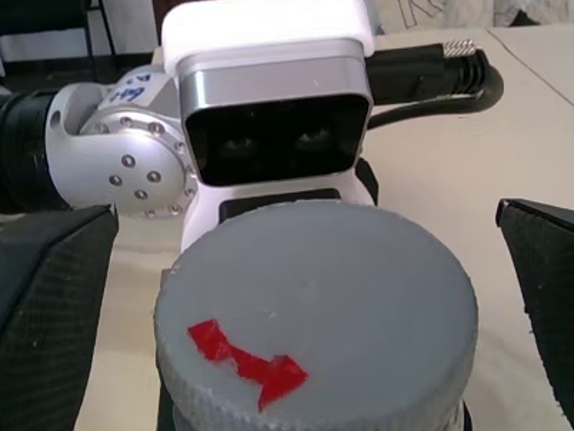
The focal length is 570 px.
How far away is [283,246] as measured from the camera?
92 millimetres

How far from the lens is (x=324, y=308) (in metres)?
0.080

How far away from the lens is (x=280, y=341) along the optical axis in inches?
2.99

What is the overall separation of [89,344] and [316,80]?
72mm

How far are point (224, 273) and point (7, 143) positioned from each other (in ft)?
0.610

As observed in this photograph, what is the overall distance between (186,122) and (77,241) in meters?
0.054

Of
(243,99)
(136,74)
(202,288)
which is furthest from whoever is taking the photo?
(136,74)

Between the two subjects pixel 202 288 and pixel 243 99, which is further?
pixel 243 99

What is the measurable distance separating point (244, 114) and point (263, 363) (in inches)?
2.59

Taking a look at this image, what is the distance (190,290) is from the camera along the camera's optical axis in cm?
8.6

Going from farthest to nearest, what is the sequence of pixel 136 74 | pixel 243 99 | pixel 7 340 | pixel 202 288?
pixel 136 74
pixel 243 99
pixel 202 288
pixel 7 340

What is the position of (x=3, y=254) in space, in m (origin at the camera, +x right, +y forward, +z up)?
(-0.036, 0.071, -0.005)

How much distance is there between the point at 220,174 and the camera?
151mm

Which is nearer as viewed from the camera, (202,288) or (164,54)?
(202,288)

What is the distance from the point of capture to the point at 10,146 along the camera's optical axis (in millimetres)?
233

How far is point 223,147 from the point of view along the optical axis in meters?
0.138

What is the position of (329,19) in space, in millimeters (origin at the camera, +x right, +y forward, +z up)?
(9, 122, 43)

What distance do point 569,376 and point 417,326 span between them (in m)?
0.024

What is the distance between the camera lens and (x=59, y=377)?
0.073 metres

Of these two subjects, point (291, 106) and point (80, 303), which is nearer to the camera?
point (80, 303)

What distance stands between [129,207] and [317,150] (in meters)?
0.130

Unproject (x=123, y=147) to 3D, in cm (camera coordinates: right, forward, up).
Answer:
(-6.7, 22.7, 2.8)

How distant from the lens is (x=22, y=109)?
236mm
